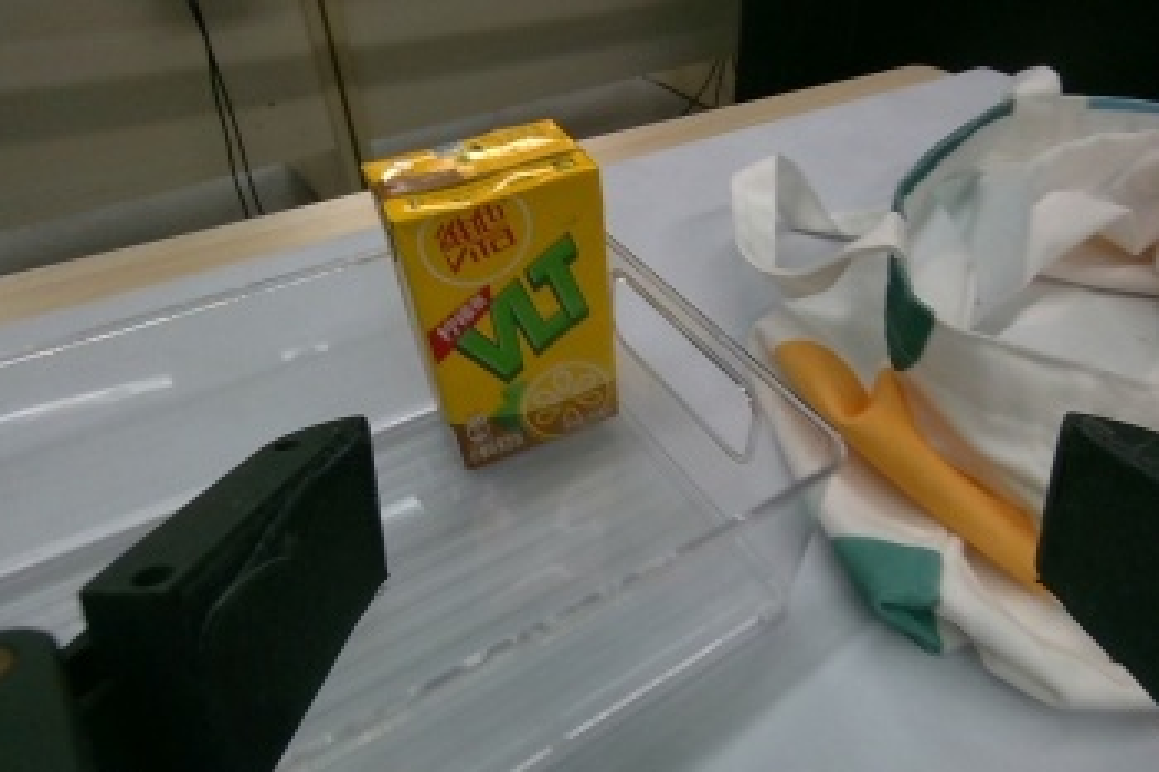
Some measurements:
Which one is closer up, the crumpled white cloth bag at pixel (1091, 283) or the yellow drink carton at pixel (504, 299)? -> yellow drink carton
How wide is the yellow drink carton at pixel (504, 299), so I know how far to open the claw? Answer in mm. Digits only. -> 63
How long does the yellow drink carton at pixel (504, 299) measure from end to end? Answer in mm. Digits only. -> 111
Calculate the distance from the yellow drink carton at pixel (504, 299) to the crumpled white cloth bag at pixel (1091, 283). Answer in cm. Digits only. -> 32.4
